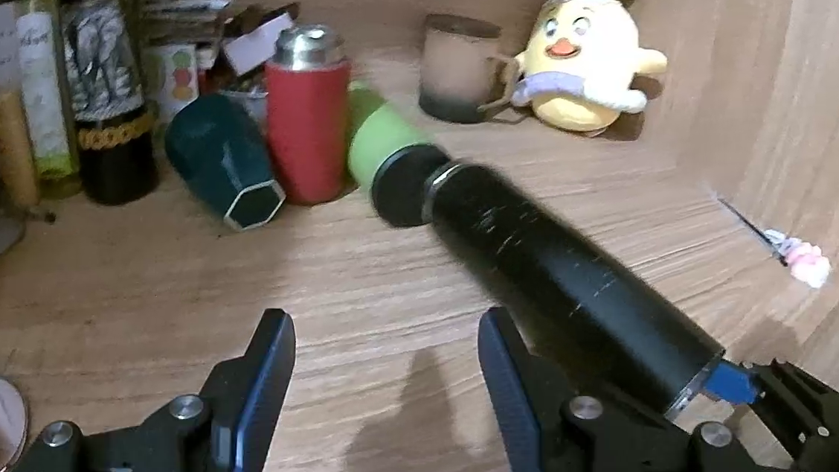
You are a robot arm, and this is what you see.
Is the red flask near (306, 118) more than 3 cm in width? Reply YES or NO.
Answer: YES
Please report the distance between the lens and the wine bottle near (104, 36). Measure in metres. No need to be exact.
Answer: It's 0.26 m away.
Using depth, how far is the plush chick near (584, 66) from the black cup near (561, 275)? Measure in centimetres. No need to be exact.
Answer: Best guess: 36 cm.
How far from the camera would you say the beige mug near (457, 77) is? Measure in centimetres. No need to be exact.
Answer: It's about 50 cm away.
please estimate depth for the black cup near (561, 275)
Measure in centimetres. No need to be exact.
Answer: Around 21 cm.
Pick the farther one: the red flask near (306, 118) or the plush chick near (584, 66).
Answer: The plush chick, by depth.
